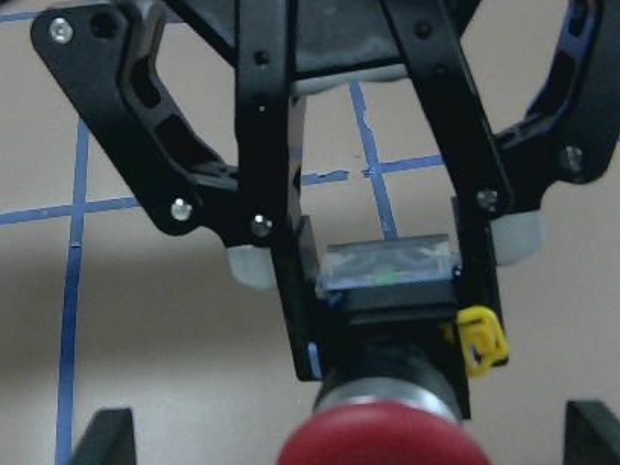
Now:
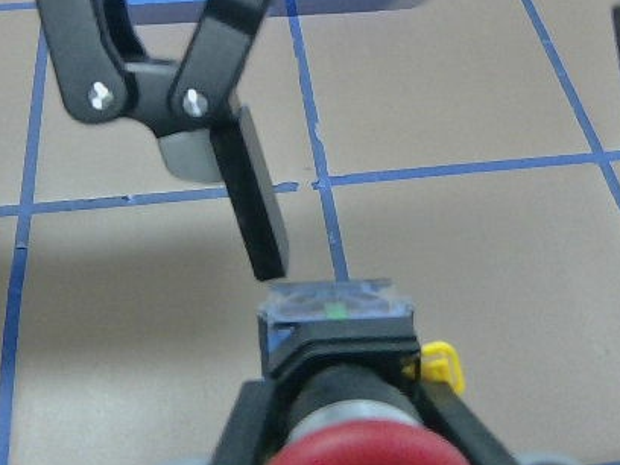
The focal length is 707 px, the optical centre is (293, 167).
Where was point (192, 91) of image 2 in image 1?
moved
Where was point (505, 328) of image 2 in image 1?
[572, 312]
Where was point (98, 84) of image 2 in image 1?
moved
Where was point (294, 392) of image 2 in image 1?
moved
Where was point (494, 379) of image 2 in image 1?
[563, 364]
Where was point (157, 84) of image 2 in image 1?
moved
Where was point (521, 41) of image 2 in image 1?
hidden
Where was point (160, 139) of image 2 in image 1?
moved
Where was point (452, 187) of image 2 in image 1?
hidden
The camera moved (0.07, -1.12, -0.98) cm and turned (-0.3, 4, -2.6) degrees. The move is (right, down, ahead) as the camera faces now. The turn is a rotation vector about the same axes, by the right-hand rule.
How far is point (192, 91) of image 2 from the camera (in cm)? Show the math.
Same point in image 1: it moved, so can't triangulate
Estimated depth: about 15.2 cm
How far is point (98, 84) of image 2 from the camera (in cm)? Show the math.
Same point in image 1: it moved, so can't triangulate
Estimated depth: about 15.3 cm
